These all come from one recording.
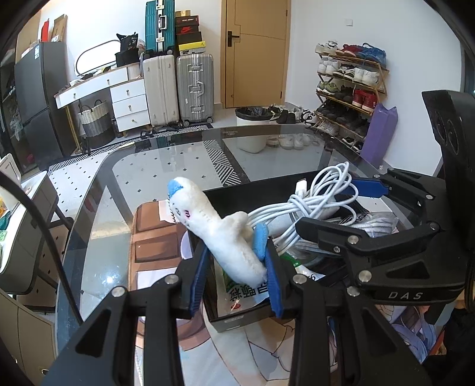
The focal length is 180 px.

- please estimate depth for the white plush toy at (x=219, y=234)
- 10.0 cm
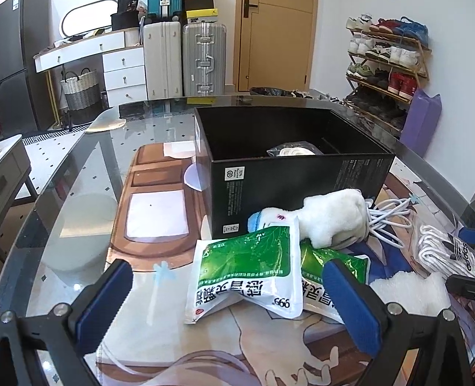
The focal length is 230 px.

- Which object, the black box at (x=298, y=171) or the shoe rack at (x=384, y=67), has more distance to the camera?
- the shoe rack
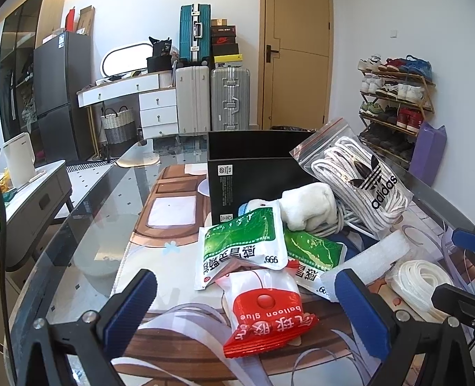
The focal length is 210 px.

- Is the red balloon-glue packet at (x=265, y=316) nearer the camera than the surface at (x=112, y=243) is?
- yes
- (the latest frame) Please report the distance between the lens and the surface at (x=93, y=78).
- 169.7 cm
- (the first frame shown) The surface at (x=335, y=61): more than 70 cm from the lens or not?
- yes
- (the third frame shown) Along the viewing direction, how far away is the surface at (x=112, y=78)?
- 152.9 cm
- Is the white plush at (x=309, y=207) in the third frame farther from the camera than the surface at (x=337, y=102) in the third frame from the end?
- no
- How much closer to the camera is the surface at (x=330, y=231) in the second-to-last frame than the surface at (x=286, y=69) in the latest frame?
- 197.6 cm
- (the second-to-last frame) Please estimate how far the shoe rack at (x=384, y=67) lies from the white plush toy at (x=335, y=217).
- 182.5 cm
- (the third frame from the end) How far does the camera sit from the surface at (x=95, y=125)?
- 130.0 cm
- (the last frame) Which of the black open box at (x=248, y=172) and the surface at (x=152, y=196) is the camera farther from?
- the surface at (x=152, y=196)
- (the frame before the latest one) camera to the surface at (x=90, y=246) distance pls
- 16.5 cm
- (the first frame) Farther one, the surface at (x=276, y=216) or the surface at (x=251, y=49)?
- the surface at (x=251, y=49)
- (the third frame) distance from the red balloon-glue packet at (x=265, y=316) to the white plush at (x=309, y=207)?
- 9.8 cm
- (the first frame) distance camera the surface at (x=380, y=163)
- 120.5 cm
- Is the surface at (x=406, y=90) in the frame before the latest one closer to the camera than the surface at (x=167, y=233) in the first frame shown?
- no
